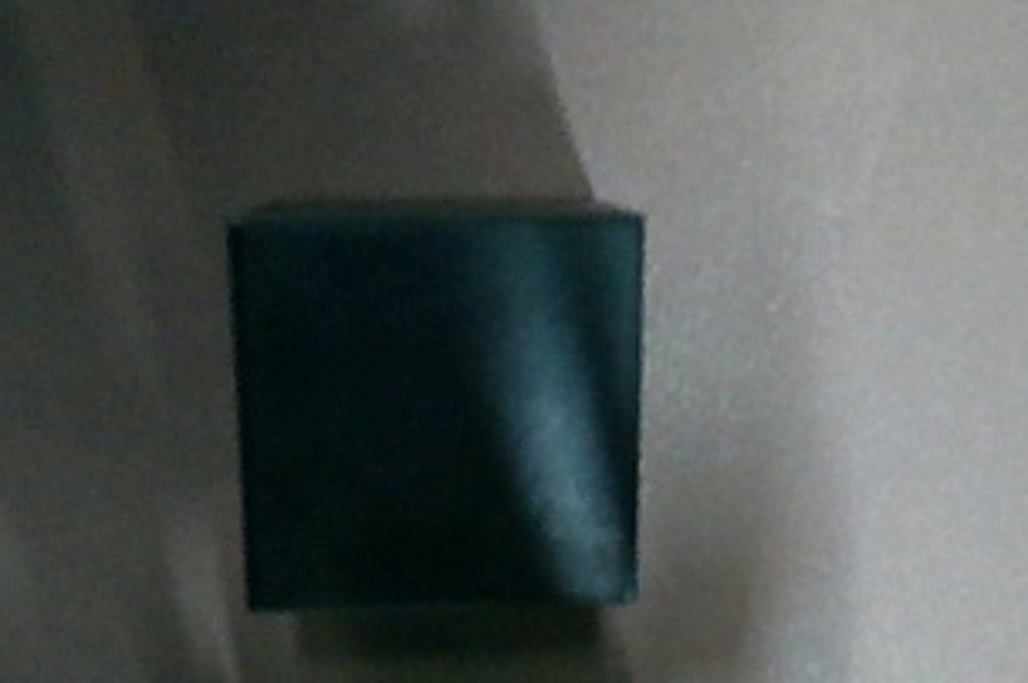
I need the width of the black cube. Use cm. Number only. 3.5
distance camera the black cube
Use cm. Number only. 11.6
